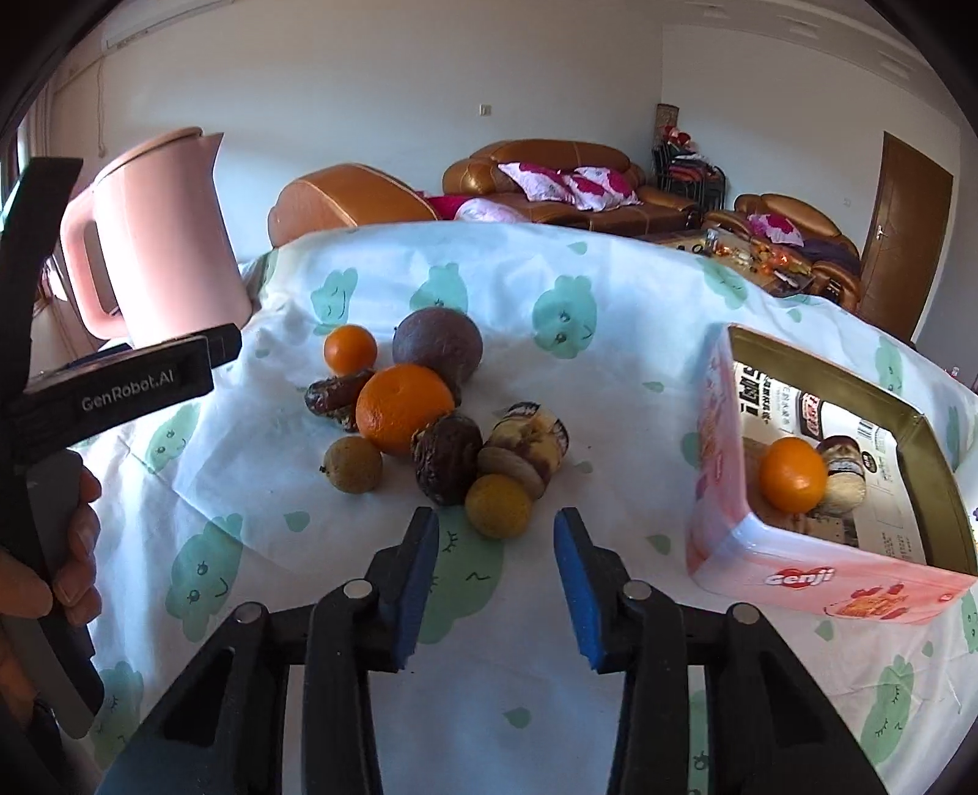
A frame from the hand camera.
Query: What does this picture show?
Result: A black gripper faces a group of fruits on a table with a patterned cloth, with an open tin to the right and a living room behind.
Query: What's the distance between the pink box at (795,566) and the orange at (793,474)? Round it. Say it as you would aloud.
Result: Five centimetres.
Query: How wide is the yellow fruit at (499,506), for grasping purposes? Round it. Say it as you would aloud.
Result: Three centimetres.
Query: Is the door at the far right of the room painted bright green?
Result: No, it's brown.
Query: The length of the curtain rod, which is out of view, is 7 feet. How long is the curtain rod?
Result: The curtain rod is 7 feet long.
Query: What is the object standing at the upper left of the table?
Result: A pink kettle
